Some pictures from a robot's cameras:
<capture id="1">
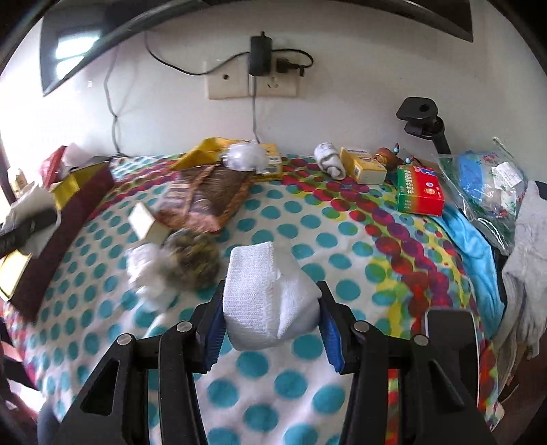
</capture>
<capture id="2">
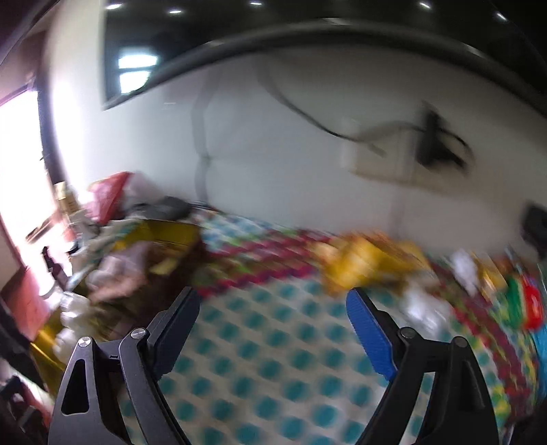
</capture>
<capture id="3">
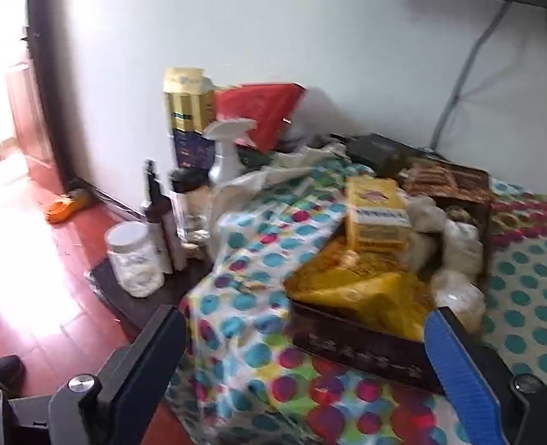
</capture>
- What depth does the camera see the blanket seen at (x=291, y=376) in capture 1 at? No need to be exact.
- Approx. 0.13 m
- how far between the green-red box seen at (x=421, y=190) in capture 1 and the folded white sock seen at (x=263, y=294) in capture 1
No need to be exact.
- Approx. 0.28 m
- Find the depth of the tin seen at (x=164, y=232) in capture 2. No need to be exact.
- Approx. 0.36 m
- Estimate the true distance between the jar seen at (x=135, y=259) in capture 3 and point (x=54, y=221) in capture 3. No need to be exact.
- Approx. 1.54 m
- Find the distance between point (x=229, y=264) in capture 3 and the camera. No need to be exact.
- Approx. 0.40 m
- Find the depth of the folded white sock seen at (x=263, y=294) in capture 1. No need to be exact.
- Approx. 0.09 m
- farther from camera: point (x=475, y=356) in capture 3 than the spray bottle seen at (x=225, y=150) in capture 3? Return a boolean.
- False
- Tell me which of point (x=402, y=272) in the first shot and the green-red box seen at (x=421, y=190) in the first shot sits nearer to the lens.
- Point (x=402, y=272) in the first shot
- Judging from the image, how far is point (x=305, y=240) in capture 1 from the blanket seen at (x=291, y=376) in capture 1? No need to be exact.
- Approx. 0.14 m
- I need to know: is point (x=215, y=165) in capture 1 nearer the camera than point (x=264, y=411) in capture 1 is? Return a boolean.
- False
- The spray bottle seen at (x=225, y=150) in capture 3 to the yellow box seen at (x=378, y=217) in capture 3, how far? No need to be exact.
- Approx. 0.36 m
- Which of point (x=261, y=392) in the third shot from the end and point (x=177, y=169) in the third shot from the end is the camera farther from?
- Point (x=177, y=169) in the third shot from the end
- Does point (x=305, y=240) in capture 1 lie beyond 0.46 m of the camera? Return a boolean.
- False
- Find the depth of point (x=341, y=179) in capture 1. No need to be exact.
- Approx. 0.32 m
